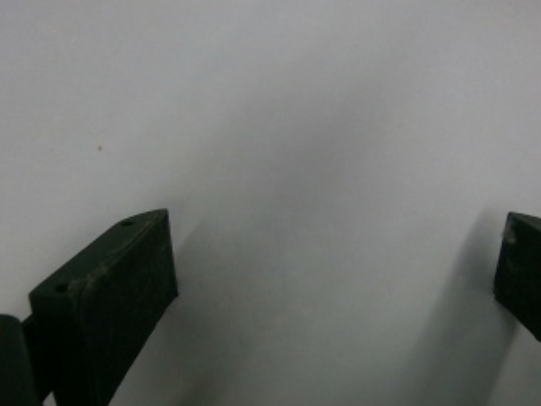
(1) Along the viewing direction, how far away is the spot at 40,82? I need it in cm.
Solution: It's about 12.3 centimeters away.
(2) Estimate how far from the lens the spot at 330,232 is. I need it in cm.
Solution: I'd say 10.2 centimeters.
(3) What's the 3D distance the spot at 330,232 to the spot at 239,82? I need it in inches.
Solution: That's roughly 2.2 inches.
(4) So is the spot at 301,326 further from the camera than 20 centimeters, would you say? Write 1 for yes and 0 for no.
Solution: 0
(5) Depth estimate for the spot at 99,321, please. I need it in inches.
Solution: I'd say 2.5 inches.
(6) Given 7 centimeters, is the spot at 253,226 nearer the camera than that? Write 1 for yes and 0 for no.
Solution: 0
